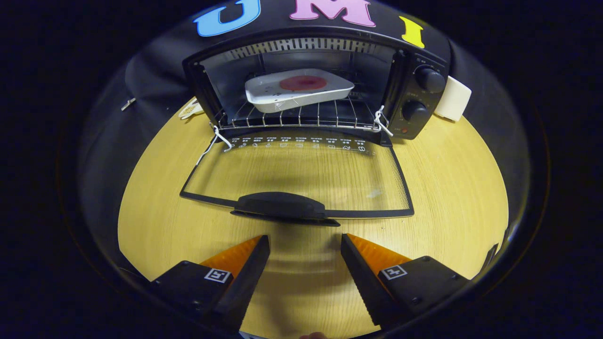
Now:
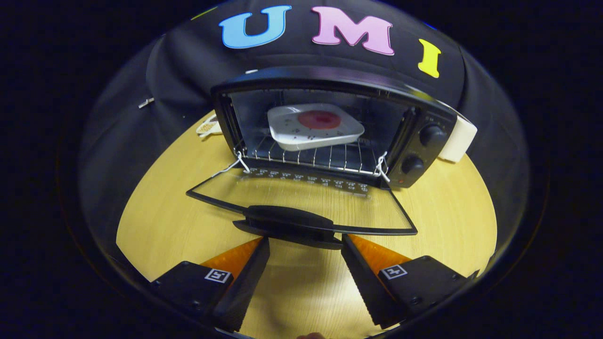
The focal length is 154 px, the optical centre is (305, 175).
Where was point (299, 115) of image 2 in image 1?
[281, 82]
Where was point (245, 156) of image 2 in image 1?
[222, 128]
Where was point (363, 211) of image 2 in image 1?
[363, 172]
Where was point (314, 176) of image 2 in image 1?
[303, 136]
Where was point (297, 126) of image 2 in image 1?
[278, 91]
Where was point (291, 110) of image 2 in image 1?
[272, 79]
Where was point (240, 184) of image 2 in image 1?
[223, 158]
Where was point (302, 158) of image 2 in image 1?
[285, 119]
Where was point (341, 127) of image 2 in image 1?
[328, 86]
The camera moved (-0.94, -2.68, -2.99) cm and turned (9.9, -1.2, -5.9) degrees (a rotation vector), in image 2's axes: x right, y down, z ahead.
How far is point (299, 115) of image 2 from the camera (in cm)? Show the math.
Same point in image 1: (281, 82)
Lens distortion: too large to triangulate
Depth by eye ≈ 29.1 cm
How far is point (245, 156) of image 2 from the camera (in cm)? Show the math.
Same point in image 1: (222, 128)
Lens distortion: too large to triangulate
Depth by eye ≈ 25.6 cm
